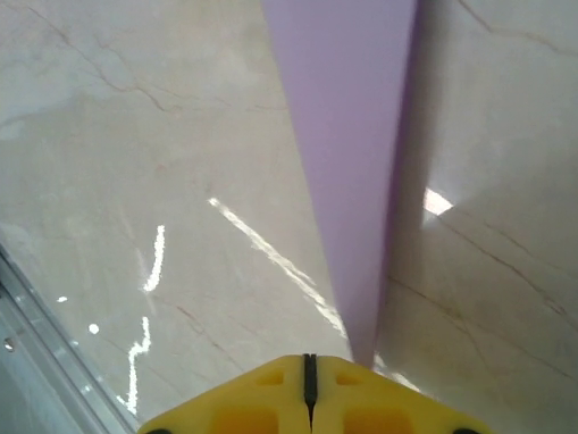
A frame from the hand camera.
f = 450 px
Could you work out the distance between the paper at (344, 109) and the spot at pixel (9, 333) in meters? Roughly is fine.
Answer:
0.32m
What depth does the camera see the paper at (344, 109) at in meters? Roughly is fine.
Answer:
0.08m
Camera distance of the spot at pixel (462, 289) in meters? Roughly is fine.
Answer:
0.08m
